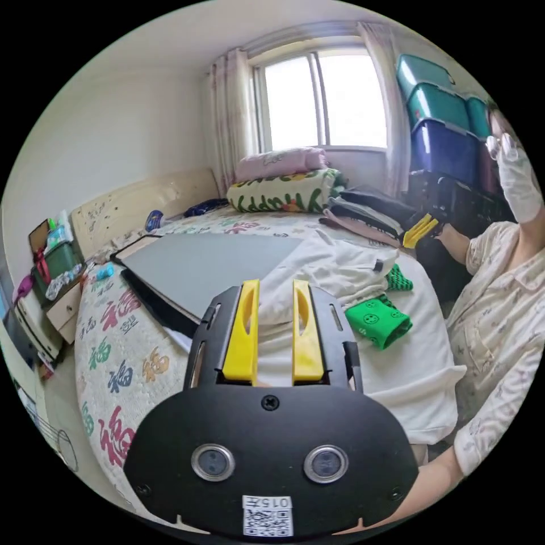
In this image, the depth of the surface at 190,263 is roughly 63.6 cm.
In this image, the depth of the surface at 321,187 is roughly 105.6 cm.
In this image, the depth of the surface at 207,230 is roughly 110.0 cm.
